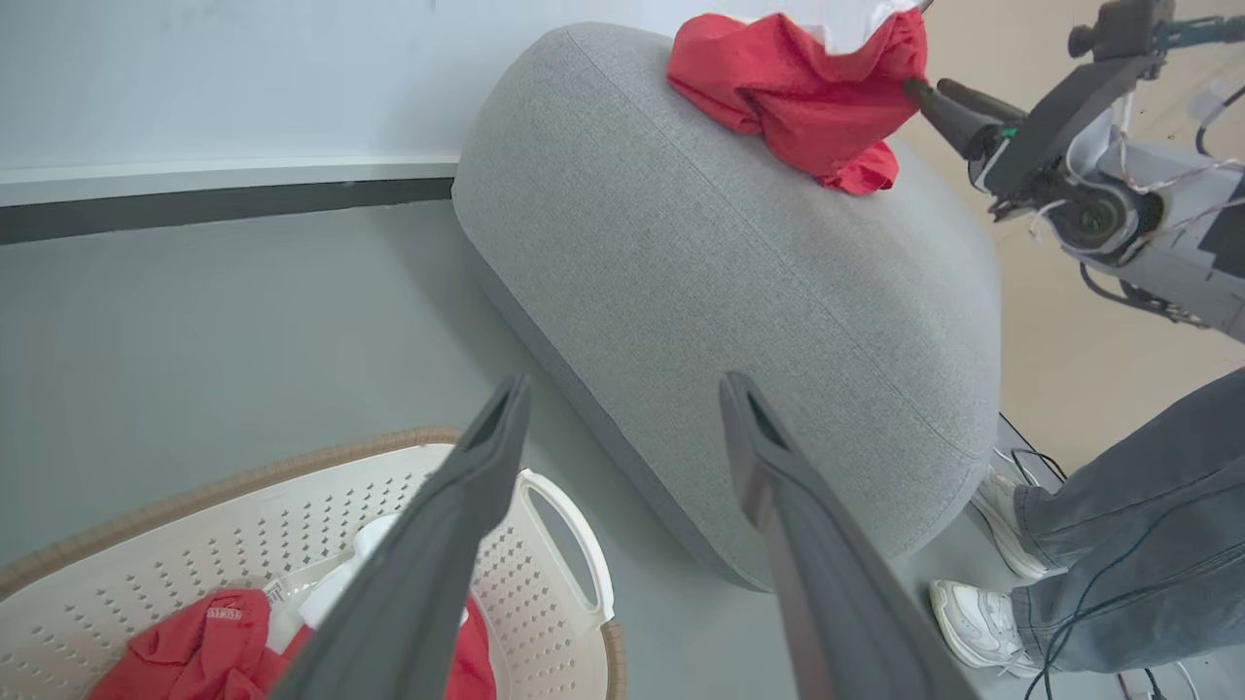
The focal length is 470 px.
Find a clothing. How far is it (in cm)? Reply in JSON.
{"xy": [823, 103], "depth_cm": 34.2}
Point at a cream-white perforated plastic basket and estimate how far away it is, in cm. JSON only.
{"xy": [244, 531], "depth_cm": 26.1}
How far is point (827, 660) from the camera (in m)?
0.06
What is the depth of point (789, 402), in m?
0.35
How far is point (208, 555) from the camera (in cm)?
25.4
